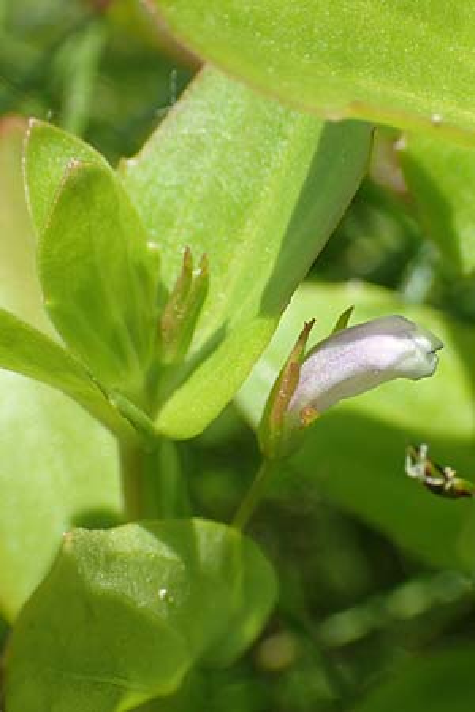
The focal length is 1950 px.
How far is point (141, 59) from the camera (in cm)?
12.5
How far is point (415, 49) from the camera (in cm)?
7.7
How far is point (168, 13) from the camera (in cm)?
7.0
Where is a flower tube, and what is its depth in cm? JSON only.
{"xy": [363, 363], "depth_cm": 7.8}
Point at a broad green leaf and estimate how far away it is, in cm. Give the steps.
Position in the image: (239, 223)
Edge pixels: (195, 432), (262, 100)
Apparent span = sqrt((262 - 195)^2 + (432 - 100)^2) = 339 px
Actual span: about 1.5 cm
Distance from the camera = focal length * actual span / apparent span = 1950 * 1.5 / 339 = 8.6 cm
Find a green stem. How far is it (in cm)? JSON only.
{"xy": [152, 481], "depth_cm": 8.9}
